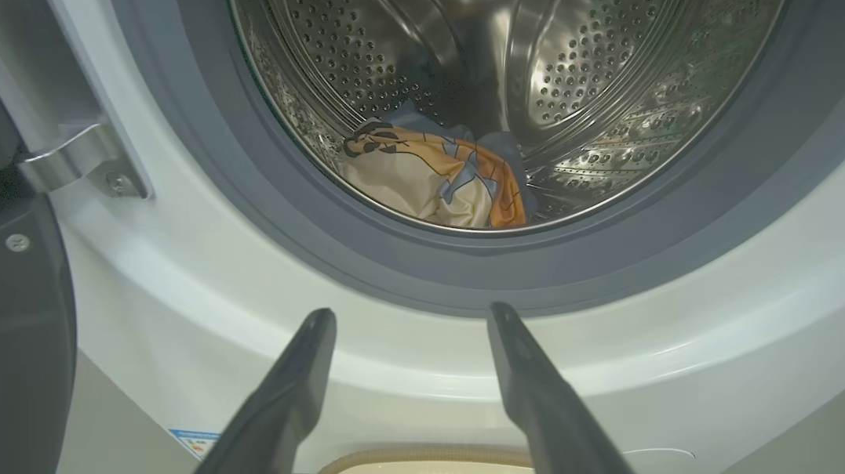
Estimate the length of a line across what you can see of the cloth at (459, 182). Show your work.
Actual span ≈ 18.5 cm
Edges: (348, 158), (522, 197)
Span in the image = √((522 − 348)² + (197 − 158)²) = 178 px
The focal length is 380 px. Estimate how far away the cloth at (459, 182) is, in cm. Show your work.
Depth = focal length × actual span ÷ span in the image = 380 × 18.5 ÷ 178 = 39.5 cm
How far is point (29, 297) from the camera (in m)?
0.152
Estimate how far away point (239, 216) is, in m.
0.205
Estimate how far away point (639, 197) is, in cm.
26.3
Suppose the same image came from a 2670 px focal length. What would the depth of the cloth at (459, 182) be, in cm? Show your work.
Depth = focal length × actual span ÷ span in the image = 2670 × 18.5 ÷ 178 = 277.5 cm
